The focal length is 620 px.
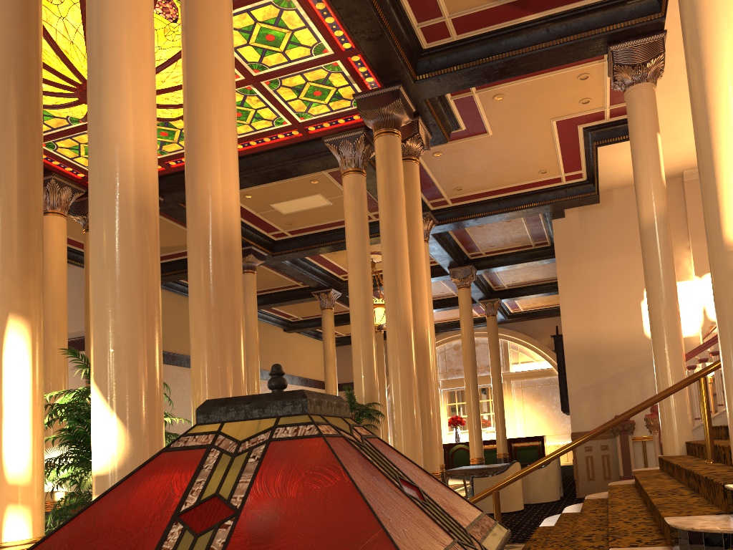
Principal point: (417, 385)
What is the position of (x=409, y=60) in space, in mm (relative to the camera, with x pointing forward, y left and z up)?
(7657, 126, 4002)

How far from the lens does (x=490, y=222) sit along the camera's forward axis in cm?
1318

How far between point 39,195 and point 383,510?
13.7 feet

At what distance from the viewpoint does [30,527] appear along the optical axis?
3419 millimetres

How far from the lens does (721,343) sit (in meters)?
3.20

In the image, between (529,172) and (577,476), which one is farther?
(577,476)

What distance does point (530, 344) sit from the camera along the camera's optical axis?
79.3 feet

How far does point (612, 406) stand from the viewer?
12.7 meters

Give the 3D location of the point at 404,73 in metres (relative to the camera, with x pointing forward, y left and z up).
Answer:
(7.74, 0.20, 3.89)

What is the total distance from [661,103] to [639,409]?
6.76 m

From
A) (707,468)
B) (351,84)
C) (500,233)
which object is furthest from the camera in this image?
(500,233)

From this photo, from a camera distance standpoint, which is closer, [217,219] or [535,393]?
[217,219]

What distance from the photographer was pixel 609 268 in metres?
12.9

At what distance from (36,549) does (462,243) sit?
15.4m

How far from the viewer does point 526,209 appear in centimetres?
1261

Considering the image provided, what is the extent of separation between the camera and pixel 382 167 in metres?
8.06

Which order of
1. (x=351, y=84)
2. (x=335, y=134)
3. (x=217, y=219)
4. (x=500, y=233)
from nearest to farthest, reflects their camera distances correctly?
(x=217, y=219) < (x=351, y=84) < (x=335, y=134) < (x=500, y=233)

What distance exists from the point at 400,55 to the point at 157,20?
2.67 m

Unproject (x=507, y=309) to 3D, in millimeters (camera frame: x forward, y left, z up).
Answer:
(23172, -3399, 2863)

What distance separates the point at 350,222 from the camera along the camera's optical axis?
905cm

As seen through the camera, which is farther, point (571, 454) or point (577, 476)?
point (571, 454)

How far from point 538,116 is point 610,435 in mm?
6350

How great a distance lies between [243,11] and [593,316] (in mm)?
8714
